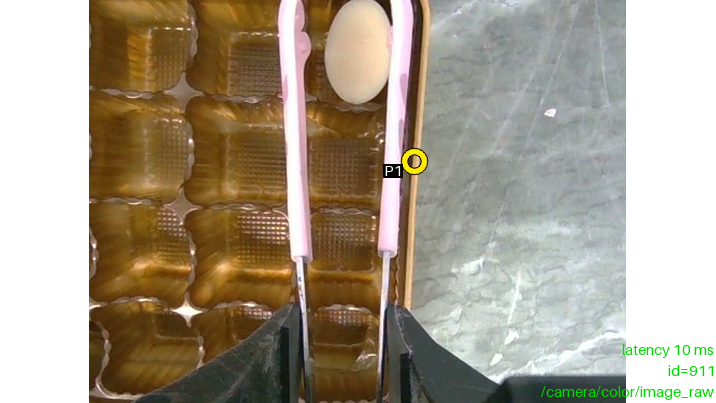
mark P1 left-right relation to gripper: Right
